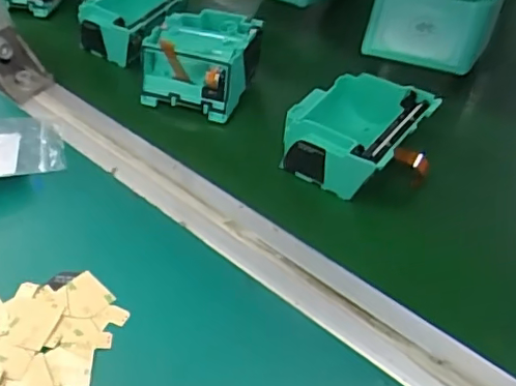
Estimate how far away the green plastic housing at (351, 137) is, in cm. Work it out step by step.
Edge pixels: (281, 167), (441, 99)
Physical size ~ 11.1 cm
Size in the image = sqrt((441 - 281)**2 + (167 - 99)**2) = 174 px
Focal length ~ 590 px
Distance from the camera = focal length * physical size / size in the image = 590 * 11.1 / 174 = 37.6 cm
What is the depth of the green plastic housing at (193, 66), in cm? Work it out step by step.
Edge pixels: (142, 60), (258, 60)
Physical size ~ 8.7 cm
Size in the image = 258 - 142 = 116 px
Distance from the camera = focal length * physical size / size in the image = 590 * 8.7 / 116 = 44.2 cm
